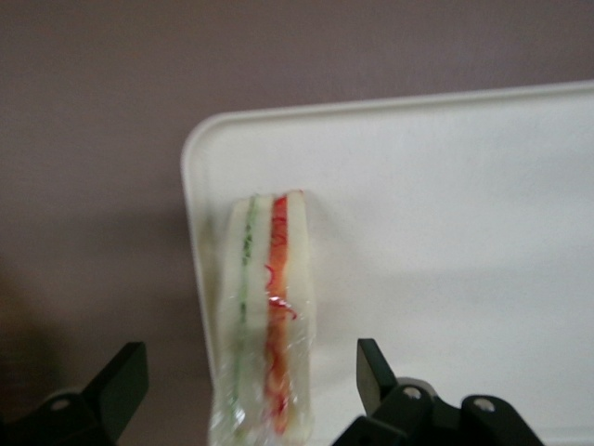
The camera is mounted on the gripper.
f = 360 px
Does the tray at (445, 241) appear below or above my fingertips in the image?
Above.

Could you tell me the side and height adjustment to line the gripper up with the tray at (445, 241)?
Right 11.6 cm / up 2.8 cm.

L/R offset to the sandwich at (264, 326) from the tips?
Left 0.7 cm.

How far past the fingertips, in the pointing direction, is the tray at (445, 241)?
9.5 cm.

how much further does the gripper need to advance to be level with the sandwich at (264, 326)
2.7 cm.

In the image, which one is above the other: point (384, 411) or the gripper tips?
The gripper tips.

